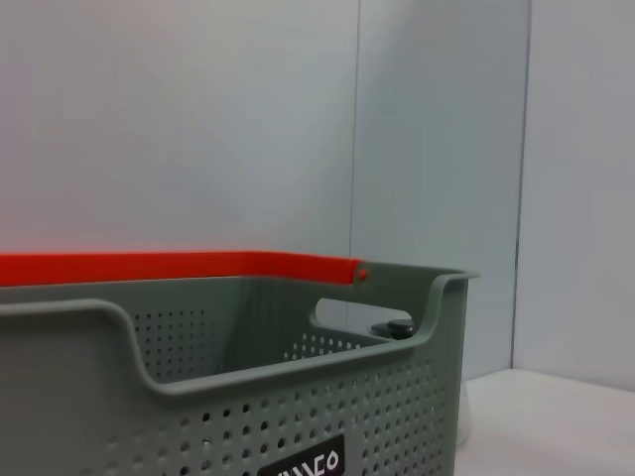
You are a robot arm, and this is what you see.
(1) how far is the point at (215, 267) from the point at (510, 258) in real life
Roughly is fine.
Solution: 54 centimeters
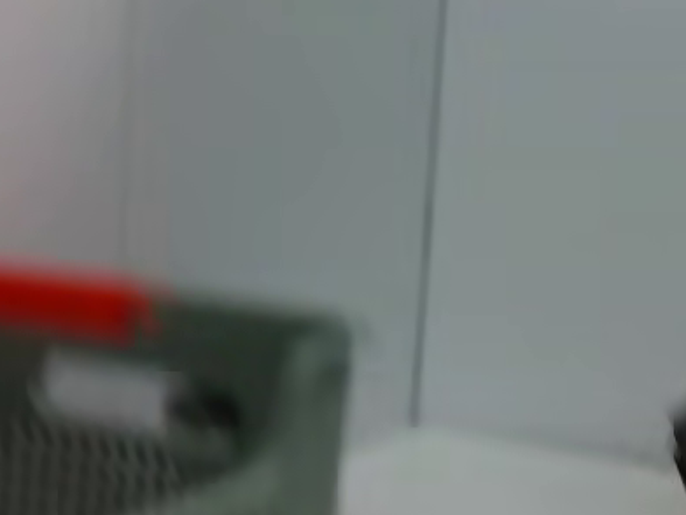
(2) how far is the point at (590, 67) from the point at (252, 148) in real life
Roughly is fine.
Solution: 31 centimeters
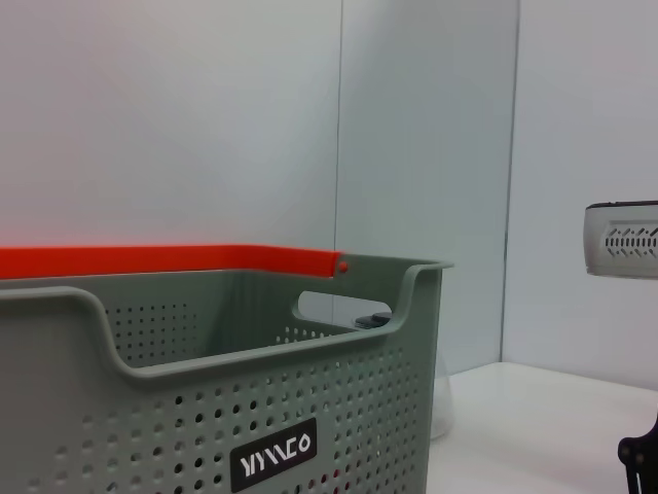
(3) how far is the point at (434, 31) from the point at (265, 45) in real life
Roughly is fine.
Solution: 28 centimeters
